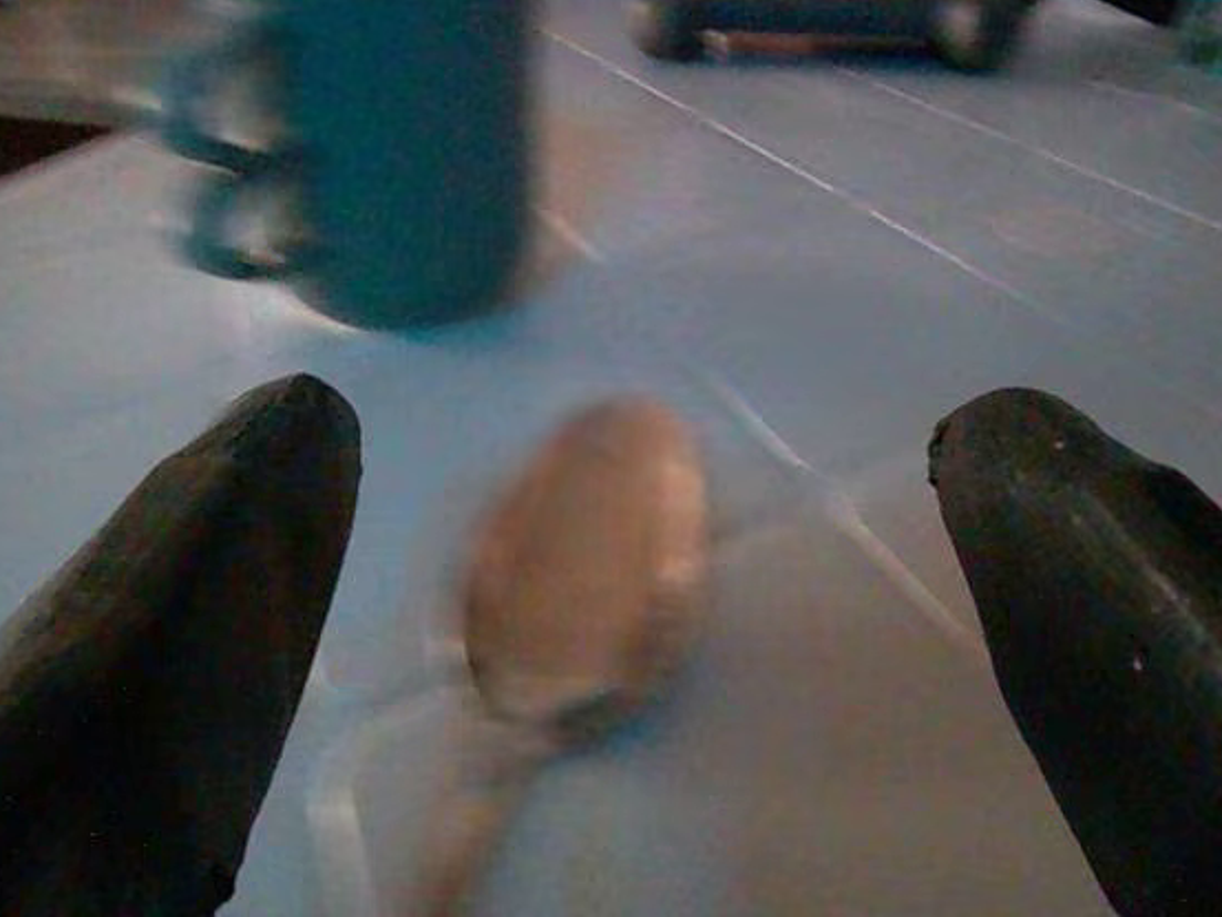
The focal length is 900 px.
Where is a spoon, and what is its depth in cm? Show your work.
Pixel: (582, 602)
Edges: (467, 648), (666, 677)
Apparent size = sqrt((666 - 467)^2 + (677 - 648)^2) = 201 px
Physical size: about 3.2 cm
Distance = focal length * physical size / apparent size = 900 * 3.2 / 201 = 14.3 cm
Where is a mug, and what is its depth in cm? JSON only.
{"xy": [412, 230], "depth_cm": 21.6}
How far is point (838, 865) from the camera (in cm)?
11.0
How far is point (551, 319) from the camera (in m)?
0.250
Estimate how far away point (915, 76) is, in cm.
47.8
